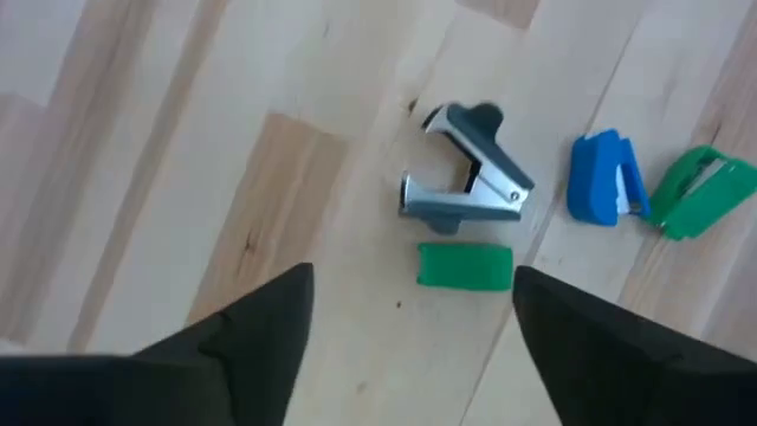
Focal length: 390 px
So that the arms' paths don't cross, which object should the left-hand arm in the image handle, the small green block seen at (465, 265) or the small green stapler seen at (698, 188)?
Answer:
The small green block
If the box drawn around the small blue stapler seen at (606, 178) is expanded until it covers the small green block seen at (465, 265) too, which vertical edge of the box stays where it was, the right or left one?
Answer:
Right
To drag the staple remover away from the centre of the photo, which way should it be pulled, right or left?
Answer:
Right
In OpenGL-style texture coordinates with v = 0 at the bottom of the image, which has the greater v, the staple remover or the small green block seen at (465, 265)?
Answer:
The staple remover
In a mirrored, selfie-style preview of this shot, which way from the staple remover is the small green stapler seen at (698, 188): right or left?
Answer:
Left
